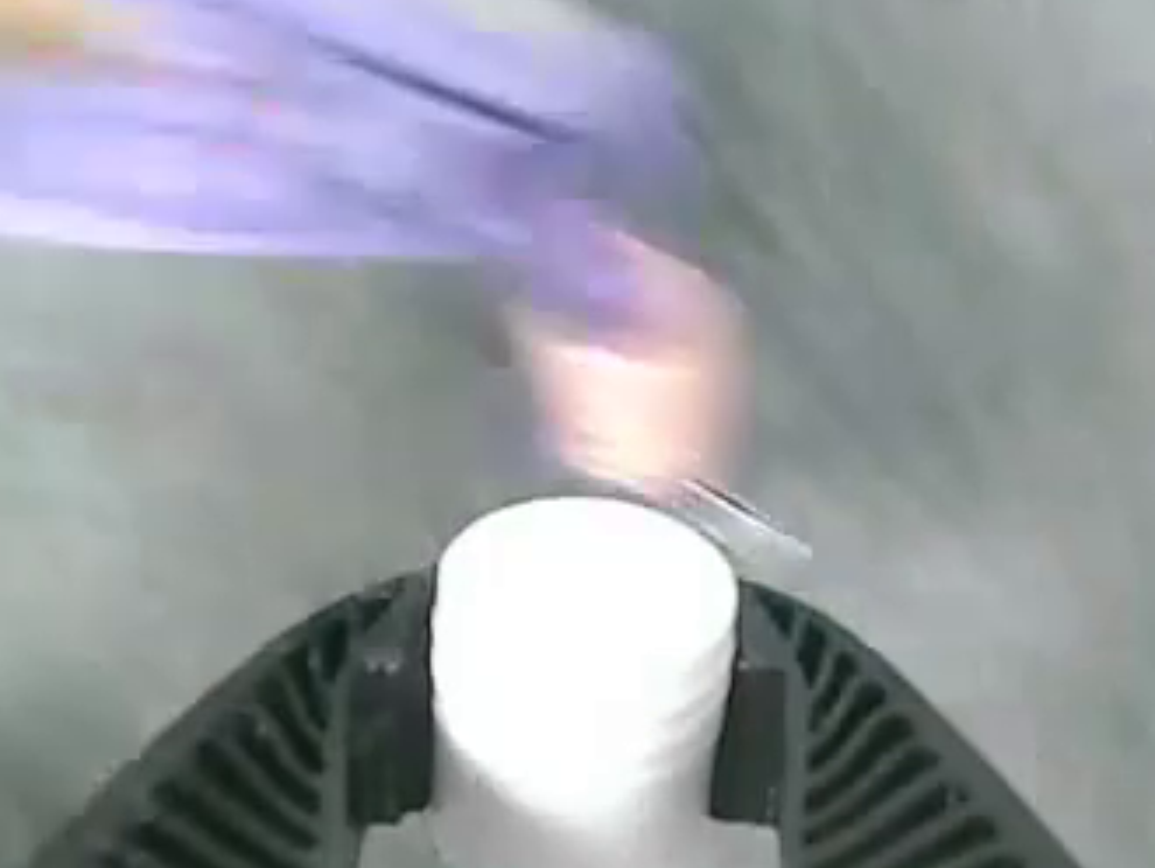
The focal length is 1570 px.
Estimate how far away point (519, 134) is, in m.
0.319
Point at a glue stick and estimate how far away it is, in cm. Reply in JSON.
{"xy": [586, 614], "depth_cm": 11.9}
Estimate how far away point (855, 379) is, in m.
0.306
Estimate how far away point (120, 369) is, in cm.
31.4
